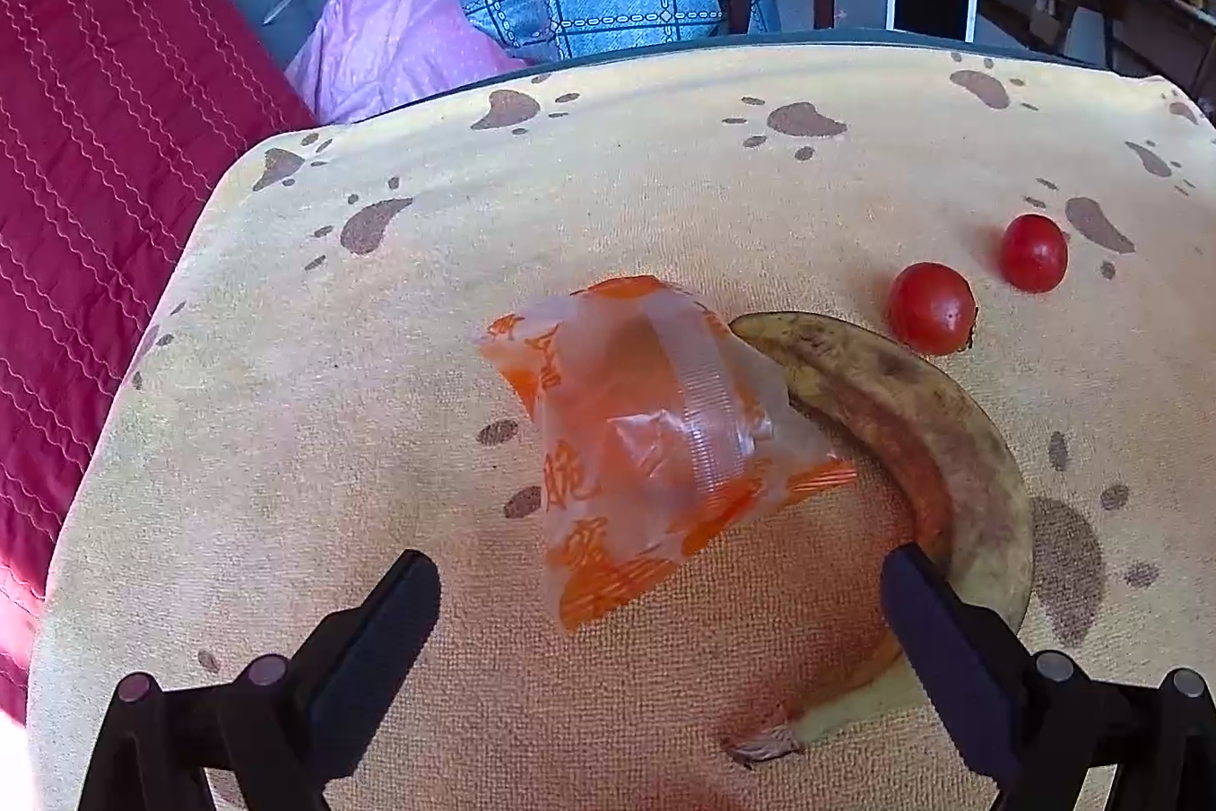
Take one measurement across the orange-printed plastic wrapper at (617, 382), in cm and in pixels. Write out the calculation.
Physical size ≈ 6.5 cm
Opposite edges: (570, 295), (705, 543)
Size in pixels = √((705 - 570)² + (543 - 295)²) = 282 px
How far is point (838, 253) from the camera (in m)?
0.20
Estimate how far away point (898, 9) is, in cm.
104.9
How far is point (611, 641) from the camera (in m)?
0.13
